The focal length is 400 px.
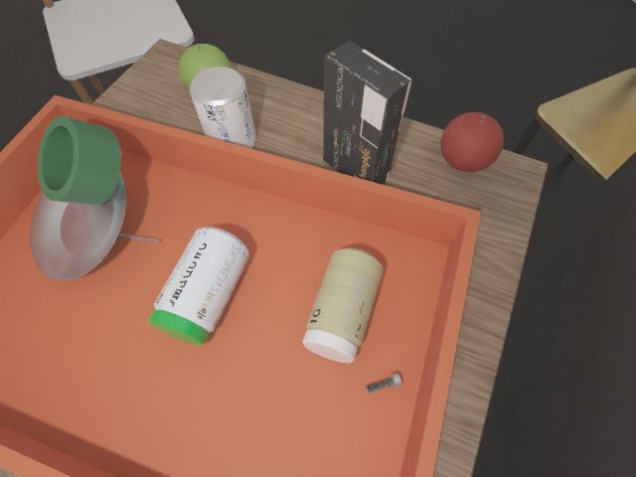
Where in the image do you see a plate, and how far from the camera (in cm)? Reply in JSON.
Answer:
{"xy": [75, 234], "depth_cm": 52.3}

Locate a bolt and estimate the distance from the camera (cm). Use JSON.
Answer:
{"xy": [385, 384], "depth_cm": 43.4}

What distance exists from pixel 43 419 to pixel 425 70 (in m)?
1.974

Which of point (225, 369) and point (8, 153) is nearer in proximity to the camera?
point (225, 369)

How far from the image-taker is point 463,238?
450 millimetres

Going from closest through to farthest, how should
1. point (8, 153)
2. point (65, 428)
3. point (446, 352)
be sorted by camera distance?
1. point (446, 352)
2. point (65, 428)
3. point (8, 153)

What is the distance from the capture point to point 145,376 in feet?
1.475

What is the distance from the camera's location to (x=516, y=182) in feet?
1.904

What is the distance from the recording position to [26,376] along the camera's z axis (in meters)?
0.450

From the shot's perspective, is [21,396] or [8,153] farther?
[8,153]

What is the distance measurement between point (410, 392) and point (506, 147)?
1.525m

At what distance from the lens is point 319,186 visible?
1.675 ft

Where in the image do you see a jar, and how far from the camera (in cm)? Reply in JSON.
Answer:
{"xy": [343, 305], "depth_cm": 42.1}

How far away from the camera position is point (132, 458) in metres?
0.410

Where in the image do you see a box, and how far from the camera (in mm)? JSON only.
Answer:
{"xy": [362, 112], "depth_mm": 459}

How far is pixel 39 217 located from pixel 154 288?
0.647ft

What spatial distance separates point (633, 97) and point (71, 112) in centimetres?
143.5

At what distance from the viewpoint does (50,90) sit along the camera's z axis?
73.31 inches

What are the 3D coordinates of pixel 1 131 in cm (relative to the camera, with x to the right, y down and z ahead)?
(-138.4, -46.7, 174.0)

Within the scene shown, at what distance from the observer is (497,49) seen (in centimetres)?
198.9

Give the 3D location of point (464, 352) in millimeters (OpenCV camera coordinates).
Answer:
(171, 132, 463)
